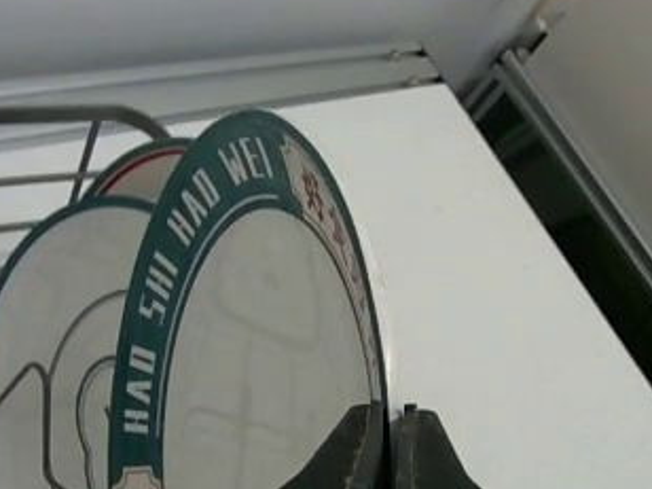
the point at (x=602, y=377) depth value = 59.8 centimeters.
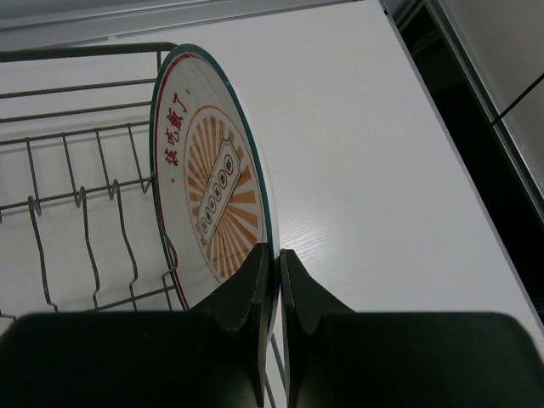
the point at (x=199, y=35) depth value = 41.5 centimeters.
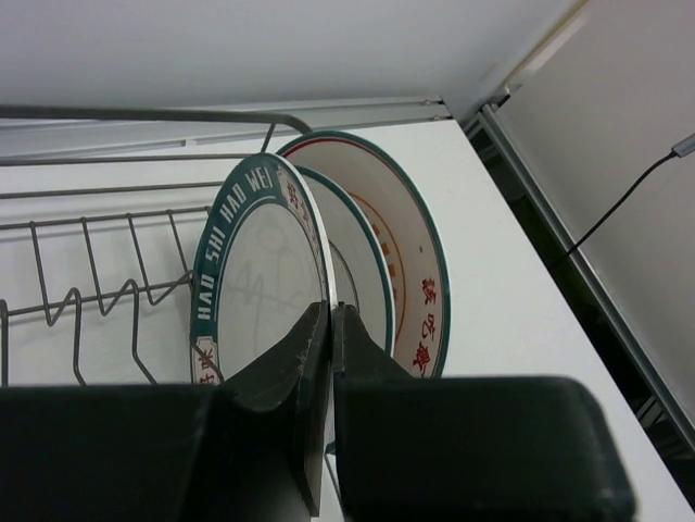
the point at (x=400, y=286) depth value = 22.0 centimeters.
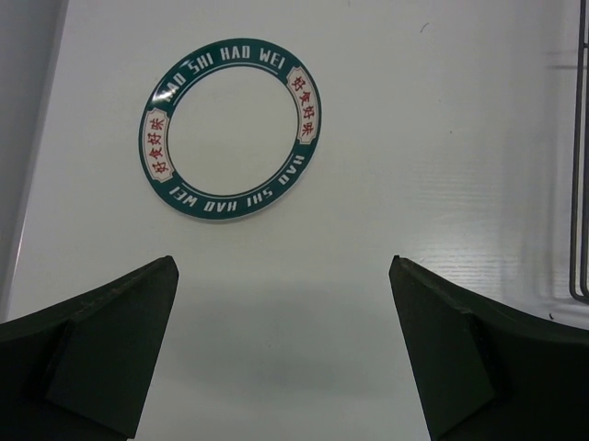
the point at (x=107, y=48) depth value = 40.6 centimeters.
